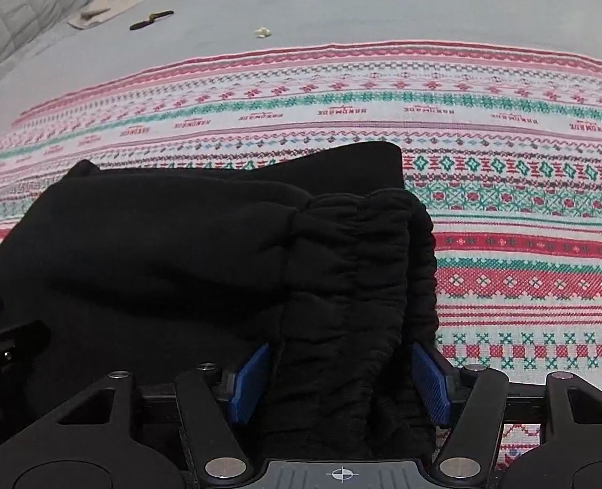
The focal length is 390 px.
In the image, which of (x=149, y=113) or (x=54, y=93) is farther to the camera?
(x=54, y=93)

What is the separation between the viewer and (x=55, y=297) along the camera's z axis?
187 millimetres

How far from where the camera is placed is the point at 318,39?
44.7cm

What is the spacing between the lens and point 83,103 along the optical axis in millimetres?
489

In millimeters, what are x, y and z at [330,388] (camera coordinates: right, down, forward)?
(9, 46, 123)

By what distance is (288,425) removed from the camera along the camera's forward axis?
12.0cm

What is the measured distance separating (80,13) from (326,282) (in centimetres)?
153.6

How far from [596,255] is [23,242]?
33.7cm

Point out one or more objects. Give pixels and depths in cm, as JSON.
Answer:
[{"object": "gathered elastic waistband", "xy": [360, 259], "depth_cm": 14.2}]

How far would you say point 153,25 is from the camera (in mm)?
737

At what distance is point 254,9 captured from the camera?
2.040ft

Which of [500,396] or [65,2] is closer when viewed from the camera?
[500,396]

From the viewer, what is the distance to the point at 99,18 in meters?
1.07

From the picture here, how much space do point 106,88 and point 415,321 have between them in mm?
548

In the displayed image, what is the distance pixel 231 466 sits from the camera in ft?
0.19

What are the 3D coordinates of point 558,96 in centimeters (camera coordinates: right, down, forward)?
(22.0, -13.2, 28.5)

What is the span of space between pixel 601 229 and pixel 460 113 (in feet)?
0.47

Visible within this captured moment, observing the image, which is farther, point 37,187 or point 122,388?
point 37,187
